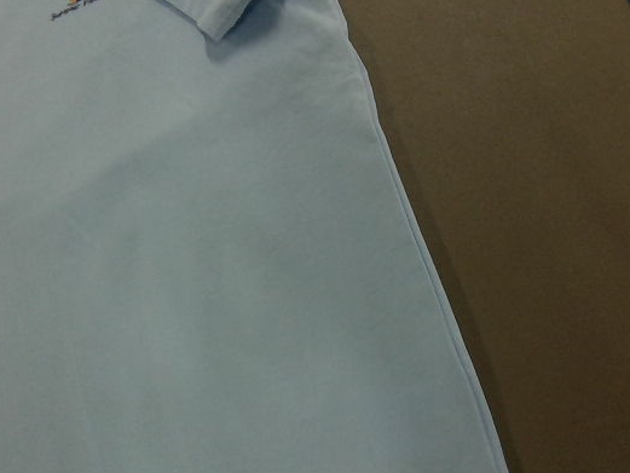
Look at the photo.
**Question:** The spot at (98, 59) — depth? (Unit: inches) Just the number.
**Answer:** 13.9

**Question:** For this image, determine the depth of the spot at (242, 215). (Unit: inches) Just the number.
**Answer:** 11.8

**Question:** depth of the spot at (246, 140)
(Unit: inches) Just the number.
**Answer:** 12.1

